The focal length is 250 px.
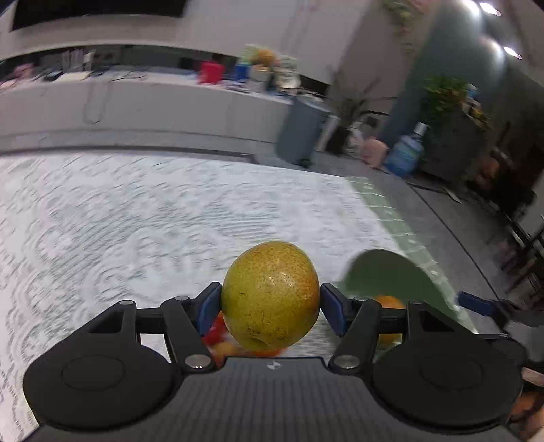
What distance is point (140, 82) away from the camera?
42.18 inches

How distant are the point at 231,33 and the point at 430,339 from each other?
1.743 meters

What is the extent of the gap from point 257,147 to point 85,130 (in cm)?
110.1

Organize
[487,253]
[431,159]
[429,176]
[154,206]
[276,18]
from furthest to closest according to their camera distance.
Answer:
[429,176], [431,159], [487,253], [276,18], [154,206]

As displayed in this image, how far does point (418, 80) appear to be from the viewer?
1.839 meters

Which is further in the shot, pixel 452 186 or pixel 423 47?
pixel 452 186

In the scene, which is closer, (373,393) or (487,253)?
(373,393)

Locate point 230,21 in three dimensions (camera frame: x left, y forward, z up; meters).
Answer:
(0.265, 1.168, 1.269)

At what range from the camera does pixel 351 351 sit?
6.5cm

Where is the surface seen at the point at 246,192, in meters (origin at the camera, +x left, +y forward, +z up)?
(0.048, 0.456, 0.063)

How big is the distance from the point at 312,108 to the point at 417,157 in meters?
1.381

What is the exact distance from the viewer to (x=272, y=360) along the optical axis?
0.062 metres

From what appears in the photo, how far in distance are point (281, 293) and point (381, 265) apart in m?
0.260

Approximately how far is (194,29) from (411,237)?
5.190 feet

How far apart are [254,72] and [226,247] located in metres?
1.473

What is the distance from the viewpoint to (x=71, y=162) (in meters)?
0.350

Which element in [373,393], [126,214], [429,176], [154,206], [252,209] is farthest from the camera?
[429,176]

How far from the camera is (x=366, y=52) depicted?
5.133 feet

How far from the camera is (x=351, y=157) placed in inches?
80.57

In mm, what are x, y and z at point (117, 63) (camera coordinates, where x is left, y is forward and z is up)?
(971, 1112, 1025)

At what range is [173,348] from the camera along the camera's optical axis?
0.066 meters

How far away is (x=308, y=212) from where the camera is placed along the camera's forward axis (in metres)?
0.477

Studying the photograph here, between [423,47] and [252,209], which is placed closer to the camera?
[252,209]
